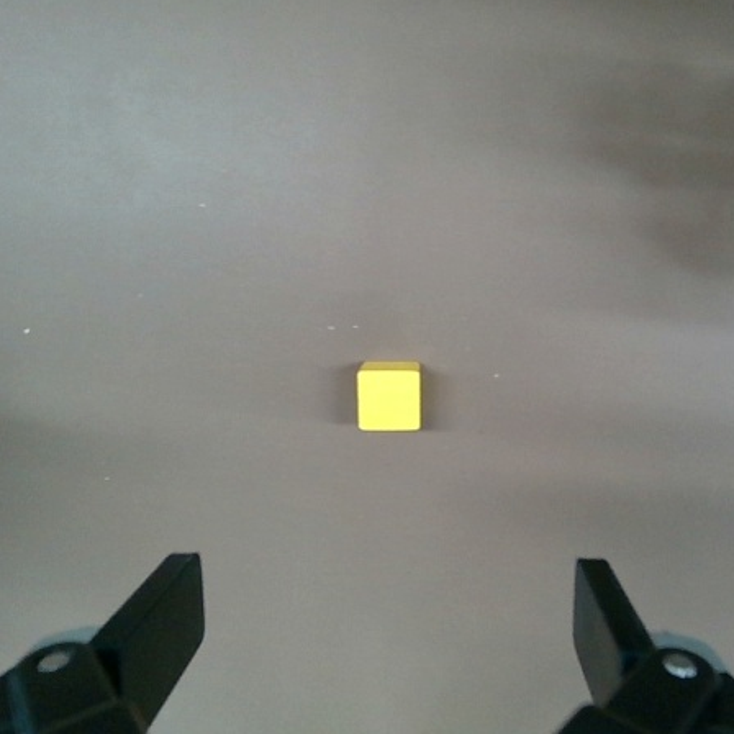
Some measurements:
Query: Give the horizontal offset in the image from the fingertips to the block at pixel [392, 398].
Result: Left: 2.2 centimeters
Query: Estimate how far from the lens the block at pixel [392, 398] is.
Result: About 51.3 centimeters
